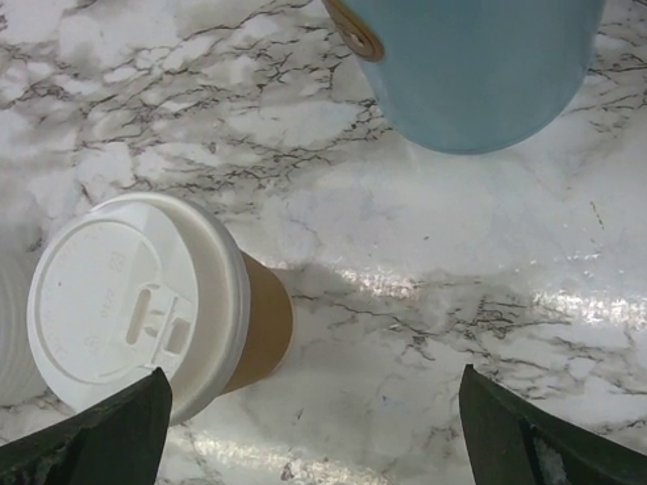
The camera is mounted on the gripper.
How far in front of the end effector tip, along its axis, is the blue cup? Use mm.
About 102 millimetres.

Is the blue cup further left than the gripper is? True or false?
False

